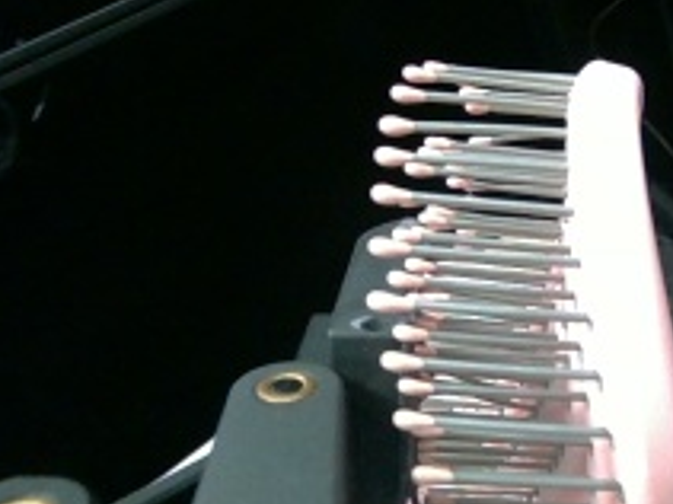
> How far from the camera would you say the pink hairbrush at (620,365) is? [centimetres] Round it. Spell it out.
Seven centimetres
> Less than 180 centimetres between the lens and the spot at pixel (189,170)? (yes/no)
Yes
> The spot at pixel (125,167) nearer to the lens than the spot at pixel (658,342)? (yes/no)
No
